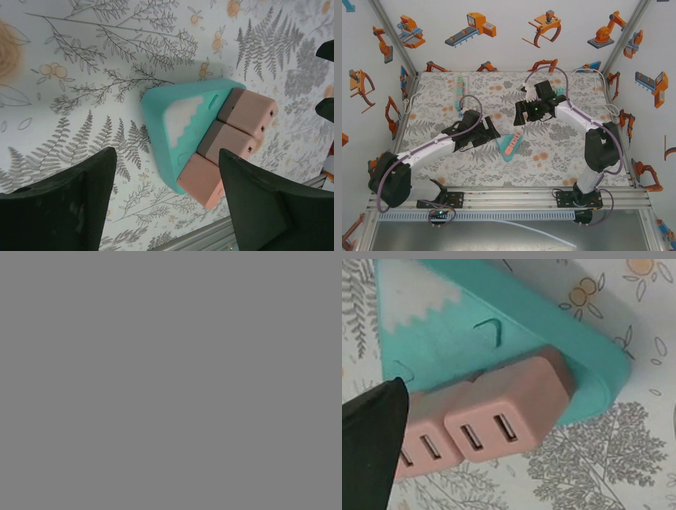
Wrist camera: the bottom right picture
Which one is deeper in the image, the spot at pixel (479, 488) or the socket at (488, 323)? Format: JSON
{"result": "spot at pixel (479, 488)"}
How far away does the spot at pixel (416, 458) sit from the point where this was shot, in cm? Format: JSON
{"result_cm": 23.1}
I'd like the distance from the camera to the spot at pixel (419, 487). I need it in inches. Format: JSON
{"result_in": 14.1}
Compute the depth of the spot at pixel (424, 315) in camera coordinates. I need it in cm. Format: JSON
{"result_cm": 24.9}
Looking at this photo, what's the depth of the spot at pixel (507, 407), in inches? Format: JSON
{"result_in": 7.6}
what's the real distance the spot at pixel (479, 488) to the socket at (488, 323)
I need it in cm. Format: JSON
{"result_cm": 13.4}
